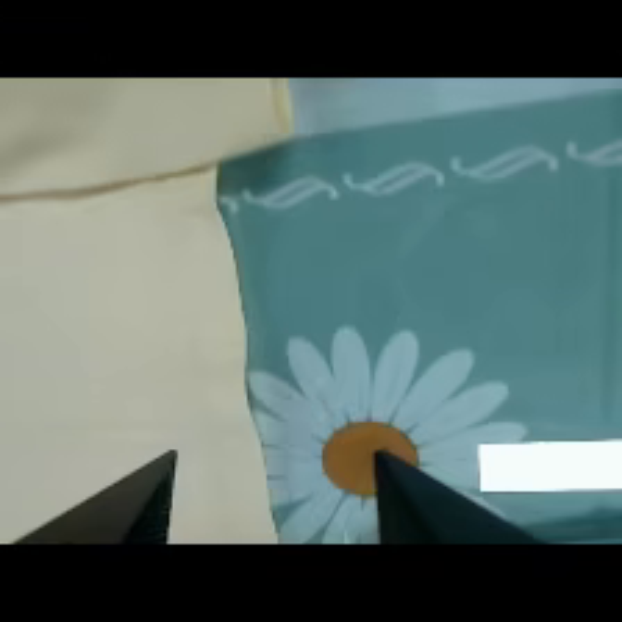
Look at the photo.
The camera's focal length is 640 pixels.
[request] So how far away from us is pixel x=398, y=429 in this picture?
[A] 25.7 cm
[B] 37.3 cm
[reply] A
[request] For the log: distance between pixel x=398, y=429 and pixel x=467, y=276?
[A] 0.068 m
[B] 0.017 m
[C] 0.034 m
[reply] A
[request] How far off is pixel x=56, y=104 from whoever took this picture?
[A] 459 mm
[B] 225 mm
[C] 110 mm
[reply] B
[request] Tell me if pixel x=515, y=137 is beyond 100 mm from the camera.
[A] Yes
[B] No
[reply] A
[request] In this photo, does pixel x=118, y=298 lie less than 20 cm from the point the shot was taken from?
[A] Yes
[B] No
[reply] B
